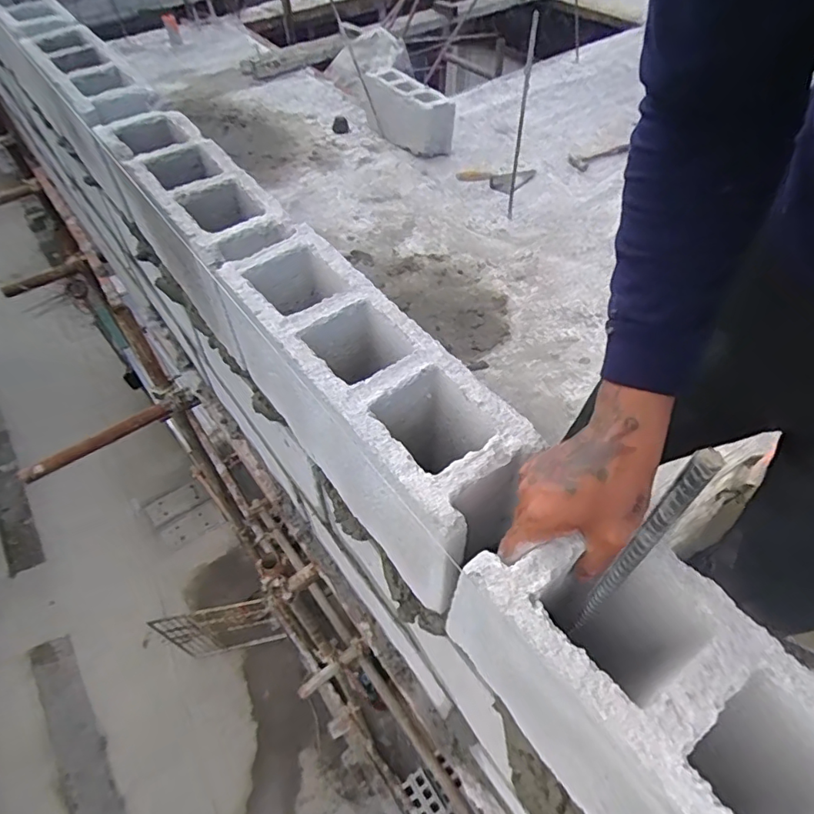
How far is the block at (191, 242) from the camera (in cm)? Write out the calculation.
Edge pixels: (94, 128), (240, 361)
Real span: about 37.5 cm
Span in the image = sqrt((240 - 94)^2 + (361 - 128)^2) = 275 px
Focal length: about 530 px
Depth = focal length * real span / span in the image = 530 * 37.5 / 275 = 72.3 cm
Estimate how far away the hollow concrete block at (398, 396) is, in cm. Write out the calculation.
Edge pixels: (266, 247), (494, 541)
Real span: about 38.1 cm
Span in the image = sqrt((494 - 266)^2 + (541 - 247)^2) = 372 px
Depth = focal length * real span / span in the image = 530 * 38.1 / 372 = 54.3 cm
